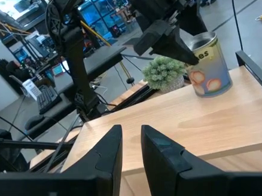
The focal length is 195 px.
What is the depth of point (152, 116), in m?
0.40
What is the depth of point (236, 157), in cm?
38.8
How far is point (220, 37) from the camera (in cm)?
282.2
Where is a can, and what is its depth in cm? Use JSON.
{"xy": [206, 65], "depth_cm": 32.1}
